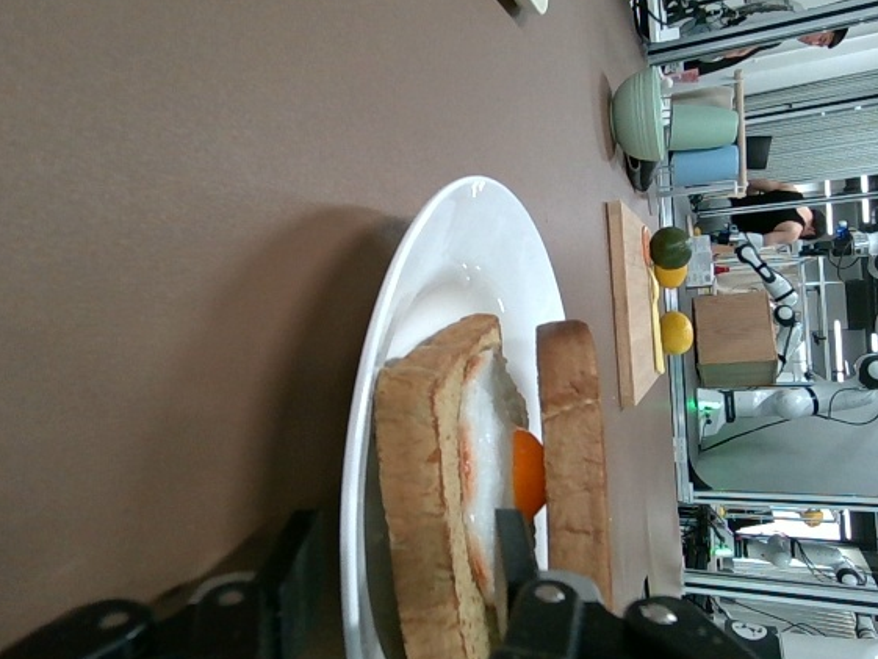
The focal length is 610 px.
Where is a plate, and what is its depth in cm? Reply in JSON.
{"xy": [470, 254], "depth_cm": 24.6}
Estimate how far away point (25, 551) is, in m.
0.100
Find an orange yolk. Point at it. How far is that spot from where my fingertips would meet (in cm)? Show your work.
Where the fingertips would meet: at (408, 541), depth ≈ 16.4 cm
Orange yolk: at (529, 460), depth ≈ 21.1 cm
Forward = object depth - fingertip depth = 21.1 - 16.4 = 4.7 cm
Right of the fingertips ≈ 3.9 cm
Down from the fingertips ≈ -1.1 cm
Distance = √(forward² + right² + down²) = √(4.7² + 3.9² + (-1.1)²) = 6.2 cm
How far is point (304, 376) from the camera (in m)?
0.171
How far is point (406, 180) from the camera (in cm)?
23.8
